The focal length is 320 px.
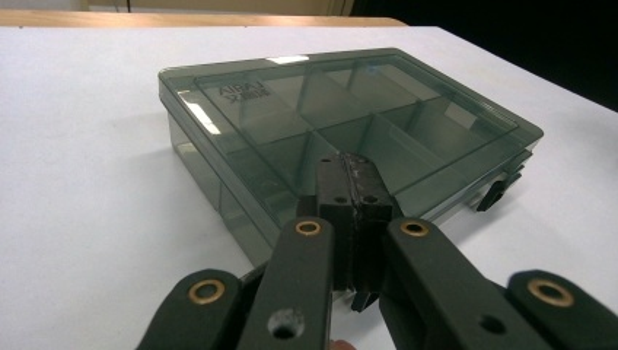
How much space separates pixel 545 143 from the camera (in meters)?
0.31

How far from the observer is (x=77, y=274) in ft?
0.40

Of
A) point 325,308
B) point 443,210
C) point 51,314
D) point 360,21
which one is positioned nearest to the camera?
point 325,308

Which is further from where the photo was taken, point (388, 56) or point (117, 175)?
point (388, 56)

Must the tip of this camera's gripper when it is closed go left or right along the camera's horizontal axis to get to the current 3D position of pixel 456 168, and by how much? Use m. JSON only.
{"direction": "right", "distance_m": 0.062}

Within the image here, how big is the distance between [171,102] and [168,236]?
0.211 feet

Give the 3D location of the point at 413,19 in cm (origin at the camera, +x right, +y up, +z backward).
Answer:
(40.5, 60.5, -122.3)

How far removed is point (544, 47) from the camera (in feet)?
2.80

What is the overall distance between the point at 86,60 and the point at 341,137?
0.680 feet

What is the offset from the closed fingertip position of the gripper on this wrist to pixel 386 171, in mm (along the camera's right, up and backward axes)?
(34, 4, -65)

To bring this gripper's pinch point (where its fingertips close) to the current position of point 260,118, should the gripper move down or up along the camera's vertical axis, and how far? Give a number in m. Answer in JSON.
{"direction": "up", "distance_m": 0.030}

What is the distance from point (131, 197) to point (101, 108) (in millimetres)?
83

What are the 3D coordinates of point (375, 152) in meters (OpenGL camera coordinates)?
(0.039, 0.013, -0.186)

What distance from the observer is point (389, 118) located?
197mm

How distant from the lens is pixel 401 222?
0.245ft

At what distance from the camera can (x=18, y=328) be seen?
106mm

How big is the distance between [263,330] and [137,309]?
0.10 metres

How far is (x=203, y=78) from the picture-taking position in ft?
0.56

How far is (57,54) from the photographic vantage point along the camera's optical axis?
0.23m

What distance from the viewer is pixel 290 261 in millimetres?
61

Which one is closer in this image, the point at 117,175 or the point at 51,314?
the point at 51,314

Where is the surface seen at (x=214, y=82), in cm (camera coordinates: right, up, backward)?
(-5.1, 5.1, -17.2)

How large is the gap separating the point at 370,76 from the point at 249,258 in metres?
0.17

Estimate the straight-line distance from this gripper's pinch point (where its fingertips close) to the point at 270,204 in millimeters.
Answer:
25

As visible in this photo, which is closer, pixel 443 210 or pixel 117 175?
pixel 443 210

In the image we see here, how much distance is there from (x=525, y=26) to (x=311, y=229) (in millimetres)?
1103

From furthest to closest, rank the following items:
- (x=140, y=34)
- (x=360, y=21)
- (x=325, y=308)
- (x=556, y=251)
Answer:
(x=360, y=21), (x=140, y=34), (x=556, y=251), (x=325, y=308)
